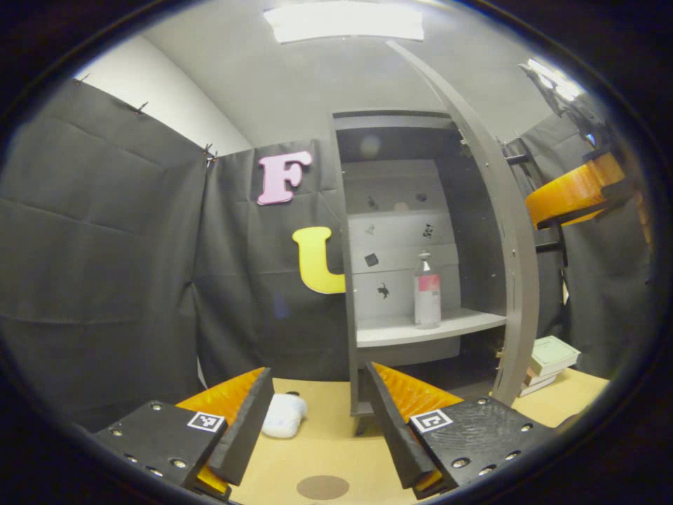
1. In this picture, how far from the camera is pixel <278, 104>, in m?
1.897
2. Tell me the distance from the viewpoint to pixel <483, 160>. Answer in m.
0.438
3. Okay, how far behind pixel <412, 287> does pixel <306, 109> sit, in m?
1.284
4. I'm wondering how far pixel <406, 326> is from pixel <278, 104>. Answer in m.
2.590
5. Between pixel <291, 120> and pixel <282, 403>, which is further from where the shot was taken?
pixel <291, 120>
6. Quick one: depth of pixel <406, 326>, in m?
0.545
